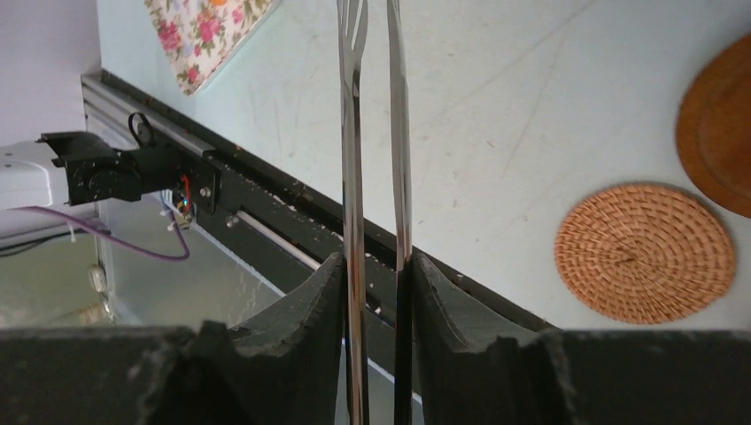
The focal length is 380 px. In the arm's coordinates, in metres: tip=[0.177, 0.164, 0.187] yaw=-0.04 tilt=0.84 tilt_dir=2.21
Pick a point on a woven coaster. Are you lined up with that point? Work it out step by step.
Woven coaster: at (645, 252)
Where the gripper would land if it went straight down: (516, 183)
Error right in the image ≈ 0.088 m
Error up in the image ≈ -0.038 m
Image right, in the arm's axes = (cos(yaw), sin(yaw)) = (cos(-0.04), sin(-0.04)) = (0.999, -0.040)
Image up, in the arm's axes = (-sin(yaw), cos(yaw)) = (0.040, 0.999)
Move = error right × image right + error up × image up = 0.088 × (0.999, -0.040) + (-0.038) × (0.040, 0.999) = (0.086, -0.041) m
Target = tip + move = (0.177, 0.164) + (0.086, -0.041) = (0.263, 0.123) m
Length of the move = √(0.086² + (-0.041)²) = 0.095 m
Lined up (within 0.02 m)? 0.095 ≥ 0.02, so no
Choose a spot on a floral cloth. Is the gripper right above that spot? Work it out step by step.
Floral cloth: at (205, 27)
Where the gripper would land if it went straight down: (516, 183)
Error right in the image ≈ -0.366 m
Error up in the image ≈ 0.154 m
Image right, in the arm's axes = (cos(yaw), sin(yaw)) = (cos(-0.04), sin(-0.04)) = (0.999, -0.040)
Image up, in the arm's axes = (-sin(yaw), cos(yaw)) = (0.040, 0.999)
Move = error right × image right + error up × image up = -0.366 × (0.999, -0.040) + 0.154 × (0.040, 0.999) = (-0.359, 0.168) m
Target = tip + move = (0.177, 0.164) + (-0.359, 0.168) = (-0.182, 0.332) m
Length of the move = √((-0.359)² + 0.168²) = 0.396 m
Lined up (within 0.02 m)? 0.396 ≥ 0.02, so no
